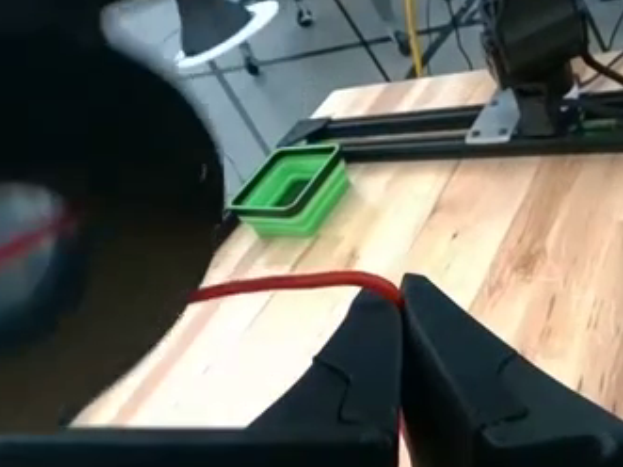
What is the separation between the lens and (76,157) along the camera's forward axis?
0.072 meters

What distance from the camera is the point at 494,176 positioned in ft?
2.003

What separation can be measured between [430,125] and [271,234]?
0.756 ft

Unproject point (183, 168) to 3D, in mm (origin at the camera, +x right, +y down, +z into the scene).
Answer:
(-17, -9, 83)

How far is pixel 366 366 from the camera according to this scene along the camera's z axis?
0.073m

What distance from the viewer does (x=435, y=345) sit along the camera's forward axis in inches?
3.10

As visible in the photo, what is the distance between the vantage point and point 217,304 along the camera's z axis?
0.677 metres

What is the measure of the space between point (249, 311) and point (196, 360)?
0.071 m

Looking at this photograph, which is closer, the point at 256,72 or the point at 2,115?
the point at 2,115

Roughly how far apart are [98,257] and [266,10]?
212.3cm

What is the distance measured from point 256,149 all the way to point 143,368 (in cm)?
231.8

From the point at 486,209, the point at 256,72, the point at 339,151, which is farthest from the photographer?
the point at 256,72

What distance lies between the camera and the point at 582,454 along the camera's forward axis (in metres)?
0.041

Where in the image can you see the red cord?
(358, 277)

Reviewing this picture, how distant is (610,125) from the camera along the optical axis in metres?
0.552

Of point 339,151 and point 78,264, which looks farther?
point 339,151

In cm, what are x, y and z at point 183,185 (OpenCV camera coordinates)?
(-1.7, -0.7, 8.4)

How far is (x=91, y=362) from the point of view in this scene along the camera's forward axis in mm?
91
